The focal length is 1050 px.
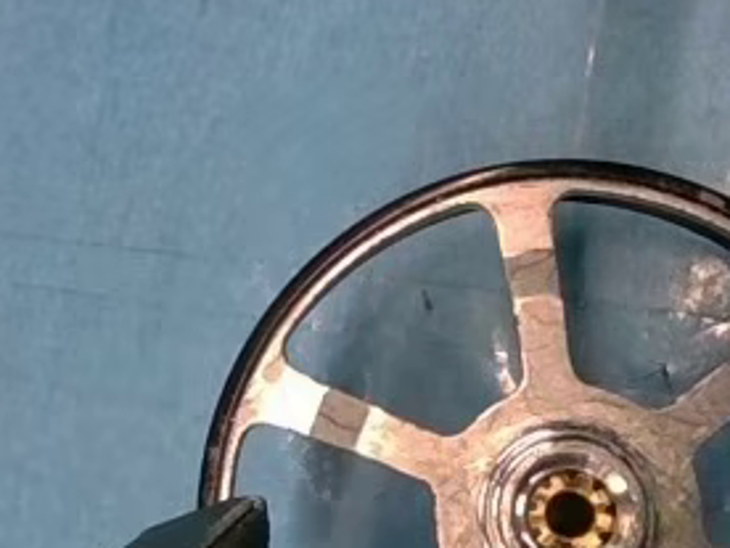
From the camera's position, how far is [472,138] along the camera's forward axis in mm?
150

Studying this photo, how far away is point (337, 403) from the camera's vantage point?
122 mm

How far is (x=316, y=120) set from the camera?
159 mm

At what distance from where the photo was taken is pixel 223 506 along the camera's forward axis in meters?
0.10

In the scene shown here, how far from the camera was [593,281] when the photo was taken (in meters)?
0.14

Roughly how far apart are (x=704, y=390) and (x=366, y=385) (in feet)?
0.18

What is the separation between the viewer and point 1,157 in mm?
180

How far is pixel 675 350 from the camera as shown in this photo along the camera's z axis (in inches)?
5.26

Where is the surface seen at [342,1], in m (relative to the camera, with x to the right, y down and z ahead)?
(-0.003, -0.040, 0.160)

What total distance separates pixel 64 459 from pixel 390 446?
0.07 meters

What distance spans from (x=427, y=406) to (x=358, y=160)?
0.04m

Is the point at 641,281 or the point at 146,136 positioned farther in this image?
the point at 146,136

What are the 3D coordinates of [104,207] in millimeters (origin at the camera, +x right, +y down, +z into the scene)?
(-42, -10, 172)

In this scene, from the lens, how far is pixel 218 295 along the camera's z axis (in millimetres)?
162

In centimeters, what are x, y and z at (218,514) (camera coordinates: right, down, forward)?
(-1.4, 2.3, 9.7)

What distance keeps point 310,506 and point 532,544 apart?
5.0 centimetres

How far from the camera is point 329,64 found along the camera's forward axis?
0.16 m

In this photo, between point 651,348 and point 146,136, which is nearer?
point 651,348

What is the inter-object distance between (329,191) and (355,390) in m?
0.03

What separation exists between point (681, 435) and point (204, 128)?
0.09 metres
